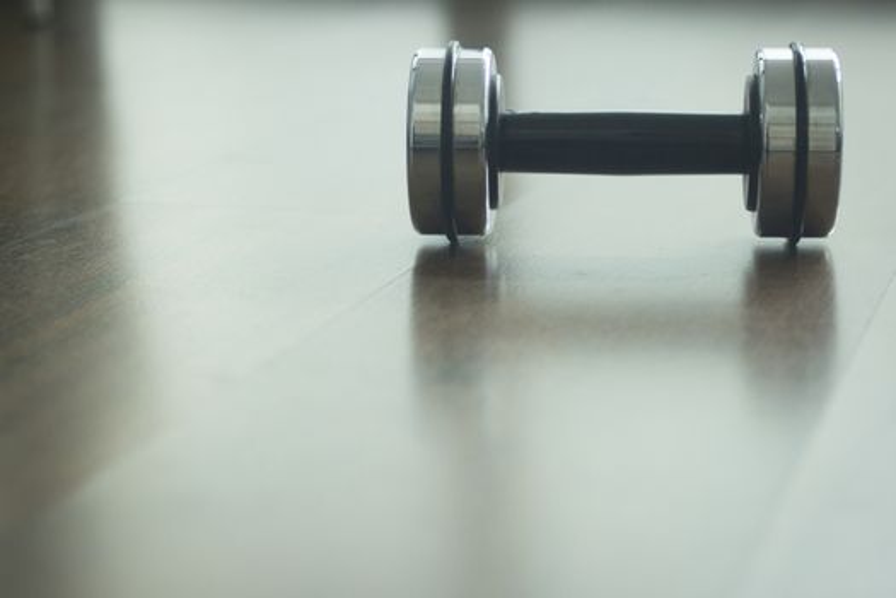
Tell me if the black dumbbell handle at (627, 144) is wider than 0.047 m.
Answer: nope
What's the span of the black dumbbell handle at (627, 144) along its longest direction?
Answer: 0.13 m
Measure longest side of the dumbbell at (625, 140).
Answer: 0.21 m
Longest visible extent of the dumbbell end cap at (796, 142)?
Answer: 0.09 m
